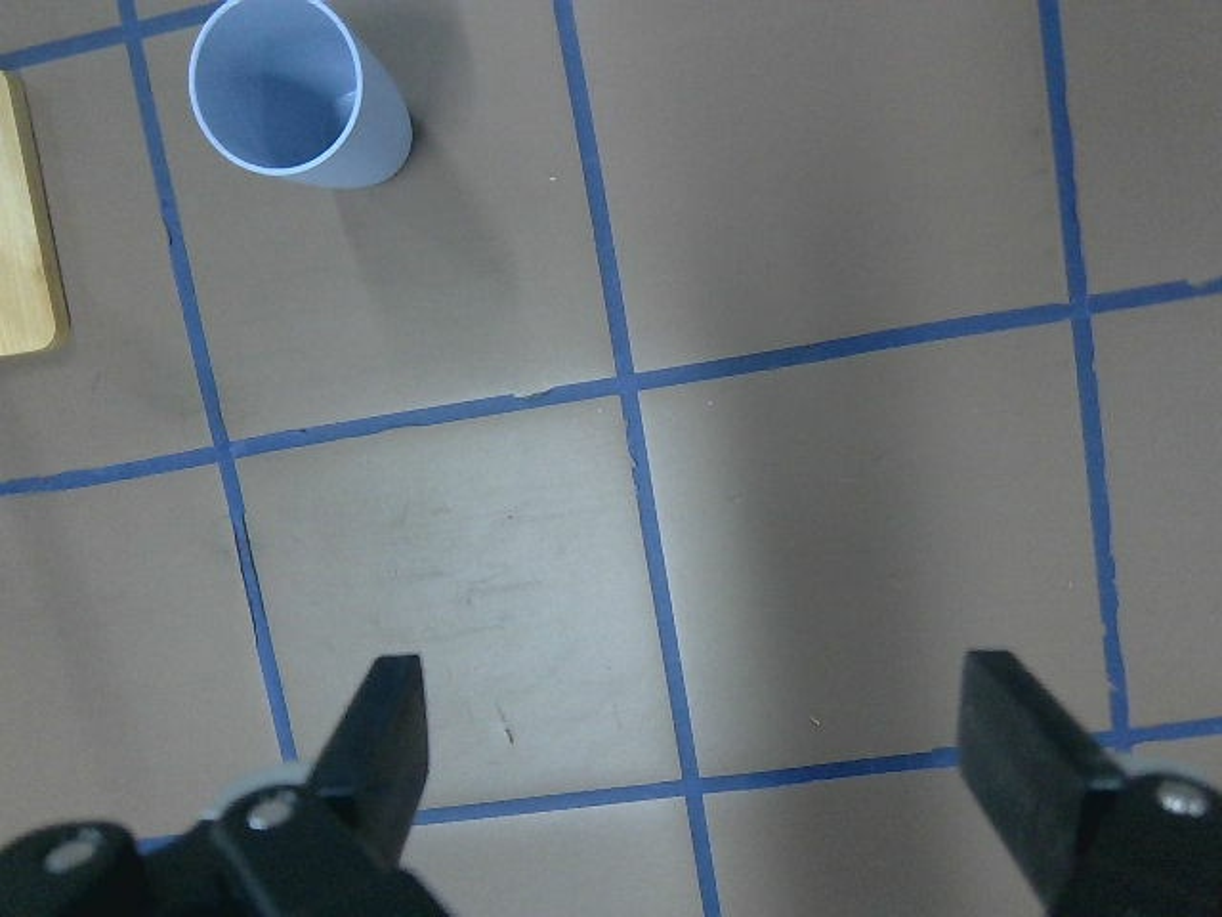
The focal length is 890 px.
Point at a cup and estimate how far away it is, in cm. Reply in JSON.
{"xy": [294, 100], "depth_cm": 46.4}
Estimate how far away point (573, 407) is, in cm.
49.9
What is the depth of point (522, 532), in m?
0.512
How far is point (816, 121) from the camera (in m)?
0.466
